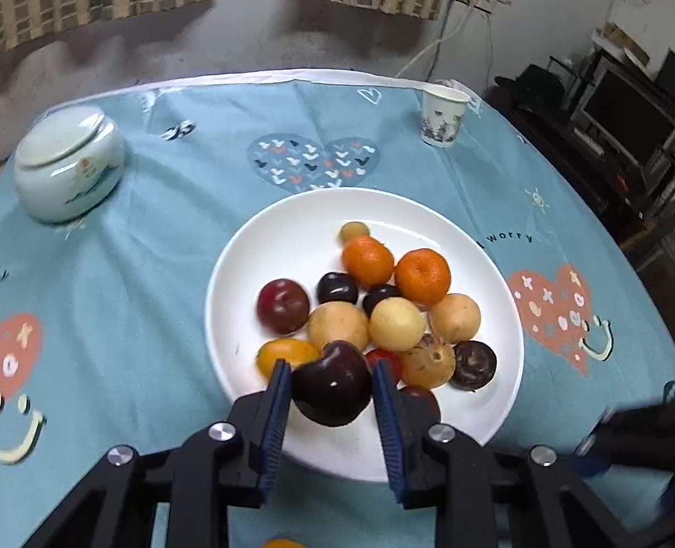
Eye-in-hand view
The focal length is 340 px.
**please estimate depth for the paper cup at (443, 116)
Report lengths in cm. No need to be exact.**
43

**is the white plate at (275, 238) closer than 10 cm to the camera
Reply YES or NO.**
NO

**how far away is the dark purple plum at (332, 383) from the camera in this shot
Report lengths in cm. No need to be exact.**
12

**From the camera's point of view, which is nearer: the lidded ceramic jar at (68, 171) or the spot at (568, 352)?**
lidded ceramic jar at (68, 171)

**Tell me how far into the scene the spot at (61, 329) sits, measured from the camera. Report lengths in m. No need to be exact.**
0.21

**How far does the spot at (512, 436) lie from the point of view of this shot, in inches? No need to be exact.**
9

